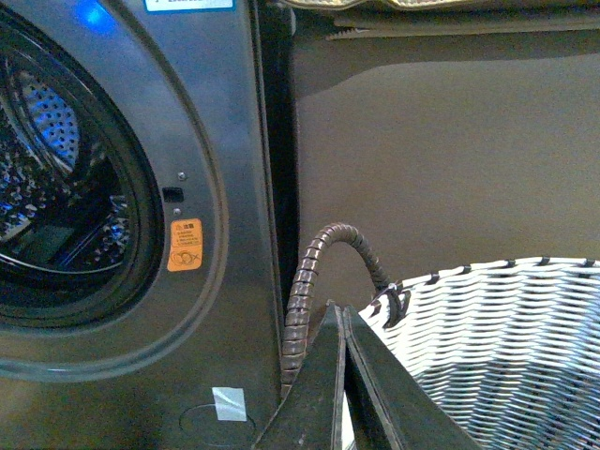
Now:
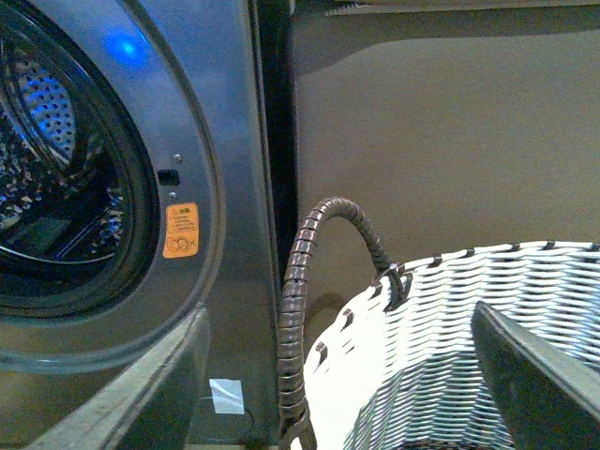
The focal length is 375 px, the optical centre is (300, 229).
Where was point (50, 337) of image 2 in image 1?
[56, 345]
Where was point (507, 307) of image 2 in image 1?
[503, 320]
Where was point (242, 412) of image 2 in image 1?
[244, 419]
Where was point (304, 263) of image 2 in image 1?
[306, 293]
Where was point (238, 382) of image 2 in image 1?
[240, 390]
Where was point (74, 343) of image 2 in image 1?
[80, 351]
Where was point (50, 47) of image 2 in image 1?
[58, 70]
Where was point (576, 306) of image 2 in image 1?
[570, 319]
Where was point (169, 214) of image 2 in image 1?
[173, 229]
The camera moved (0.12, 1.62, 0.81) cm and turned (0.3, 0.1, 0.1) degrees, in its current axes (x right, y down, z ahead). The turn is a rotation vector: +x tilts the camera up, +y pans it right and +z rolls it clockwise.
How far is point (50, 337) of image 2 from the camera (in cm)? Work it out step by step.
Match in image 1: (56, 345)
Lens distortion: small
Without the rotation = (56, 345) rotated by (-0.3, -0.1, -0.1) degrees = (55, 348)
Disparity in y = 348 - 337 = 11 px
Pixels from centre = 348 - 229 = 119 px
Depth = (focal length * move down - pixels from centre * move ahead) / disparity = (375 * 1.62 - 119 * 0.81) / 11 = (607.5 - 96.39) / 11 = 511.11 / 11 = 46.5 cm
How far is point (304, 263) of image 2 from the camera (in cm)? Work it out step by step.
Match in image 1: (306, 293)
Lens distortion: small
Without the rotation = (306, 293) rotated by (-0.3, -0.1, -0.1) degrees = (305, 295)
Disparity in y = 295 - 263 = 32 px
Pixels from centre = 295 - 229 = 66 px
Depth = (focal length * move down - pixels from centre * move ahead) / disparity = (375 * 1.62 - 66 * 0.81) / 32 = (607.5 - 53.46) / 32 = 554.04 / 32 = 17.3 cm
